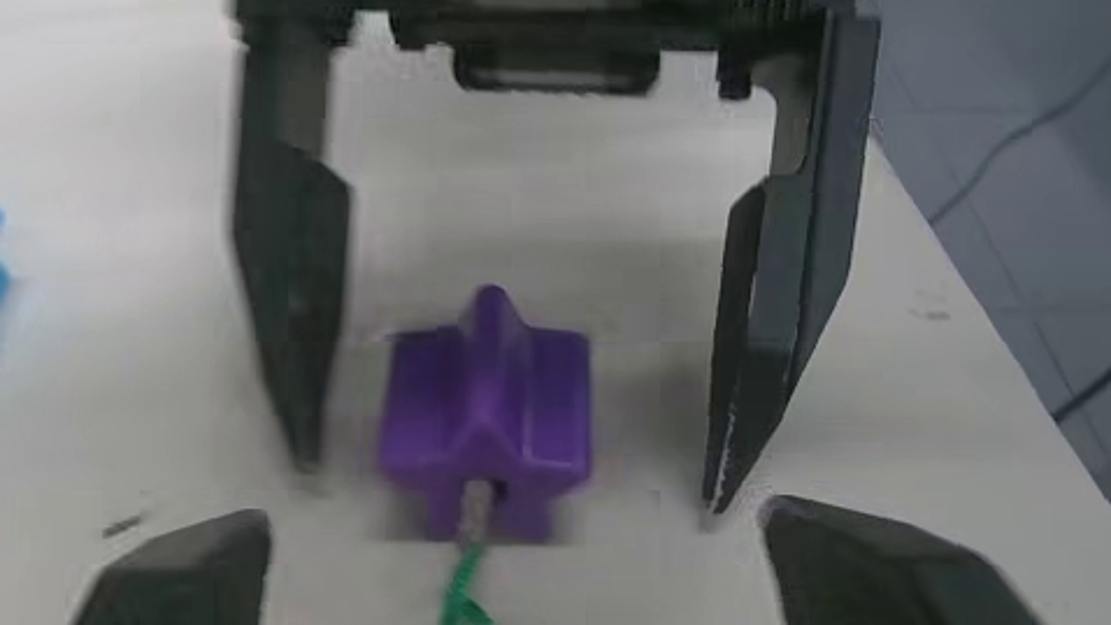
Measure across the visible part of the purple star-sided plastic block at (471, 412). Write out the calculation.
Real size ~ 3.0 cm
Edge pixels: (387, 410), (590, 415)
Size in the image = sqrt((590 - 387)**2 + (415 - 410)**2) = 203 px
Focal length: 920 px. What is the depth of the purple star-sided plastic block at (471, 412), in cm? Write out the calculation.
Depth = focal length * real size / size in the image = 920 * 3.0 / 203 = 13.6 cm
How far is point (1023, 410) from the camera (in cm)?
16.1
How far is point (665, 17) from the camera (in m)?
0.141
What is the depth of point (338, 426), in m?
0.166
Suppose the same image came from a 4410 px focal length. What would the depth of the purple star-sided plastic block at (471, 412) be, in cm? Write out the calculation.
Depth = focal length * real size / size in the image = 4410 * 3.0 / 203 = 65.2 cm
